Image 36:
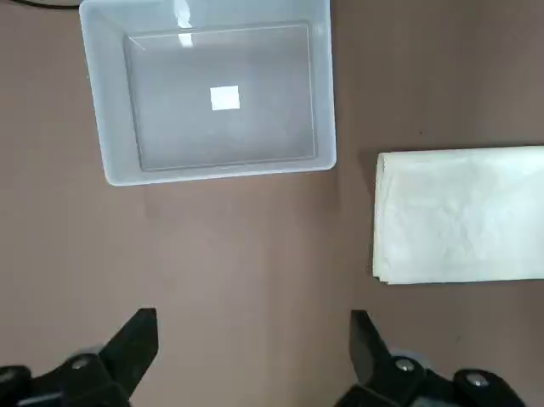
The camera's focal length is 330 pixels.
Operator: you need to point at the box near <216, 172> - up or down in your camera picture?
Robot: Up.
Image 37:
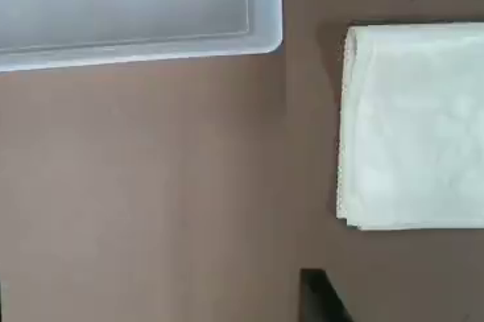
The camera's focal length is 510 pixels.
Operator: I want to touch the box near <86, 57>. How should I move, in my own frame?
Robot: Left: 85 millimeters / up: 58 millimeters / forward: 330 millimeters.
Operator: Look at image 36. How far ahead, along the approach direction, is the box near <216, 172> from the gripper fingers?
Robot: 338 millimeters.
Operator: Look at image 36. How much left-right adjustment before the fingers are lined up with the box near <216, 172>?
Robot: Left: 81 millimeters.
